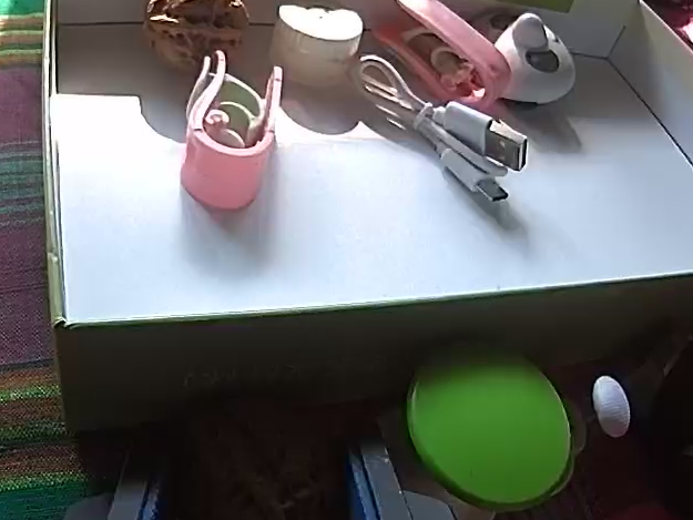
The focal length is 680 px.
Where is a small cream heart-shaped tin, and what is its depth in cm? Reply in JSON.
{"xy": [318, 42], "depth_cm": 19.8}
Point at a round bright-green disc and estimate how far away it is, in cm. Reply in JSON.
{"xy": [490, 430], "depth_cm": 11.1}
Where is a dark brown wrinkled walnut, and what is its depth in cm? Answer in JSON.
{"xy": [257, 491], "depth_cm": 10.7}
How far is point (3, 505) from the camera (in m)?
0.117
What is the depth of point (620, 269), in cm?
18.6
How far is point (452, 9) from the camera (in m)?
0.236
